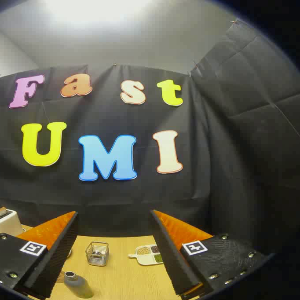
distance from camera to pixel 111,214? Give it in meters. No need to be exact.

about 0.73 meters

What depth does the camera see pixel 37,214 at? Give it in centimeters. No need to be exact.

about 58 centimeters

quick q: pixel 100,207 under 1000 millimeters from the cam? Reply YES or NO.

YES

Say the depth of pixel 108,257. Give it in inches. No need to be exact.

about 16 inches

